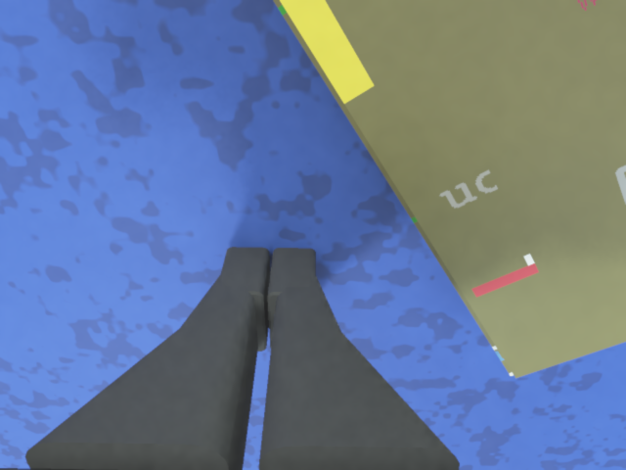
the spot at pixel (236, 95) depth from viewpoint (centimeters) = 9.7
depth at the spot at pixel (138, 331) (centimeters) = 13.9
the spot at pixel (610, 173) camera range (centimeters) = 8.2
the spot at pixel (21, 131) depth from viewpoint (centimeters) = 10.3
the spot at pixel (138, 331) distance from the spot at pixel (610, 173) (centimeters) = 12.3
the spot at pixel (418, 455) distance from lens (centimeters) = 7.2
